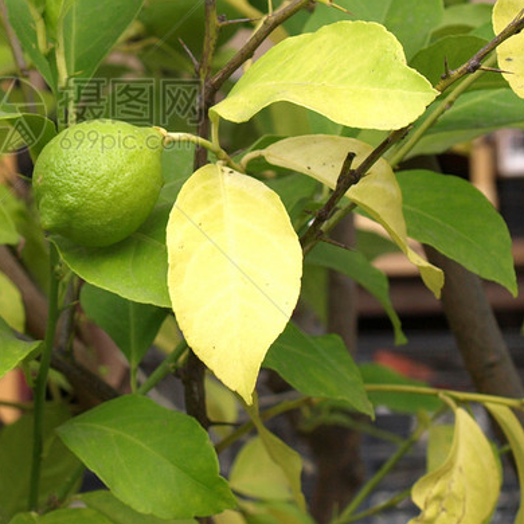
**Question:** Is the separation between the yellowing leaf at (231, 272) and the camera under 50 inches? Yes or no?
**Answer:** yes

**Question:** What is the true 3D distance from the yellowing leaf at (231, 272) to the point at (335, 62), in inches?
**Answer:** 3

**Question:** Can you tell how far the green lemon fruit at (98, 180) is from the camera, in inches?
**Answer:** 20

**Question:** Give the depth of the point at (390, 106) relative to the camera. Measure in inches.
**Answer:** 18

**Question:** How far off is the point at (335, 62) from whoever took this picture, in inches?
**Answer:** 19

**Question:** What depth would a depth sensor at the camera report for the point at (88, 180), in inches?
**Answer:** 20

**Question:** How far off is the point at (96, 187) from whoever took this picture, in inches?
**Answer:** 20

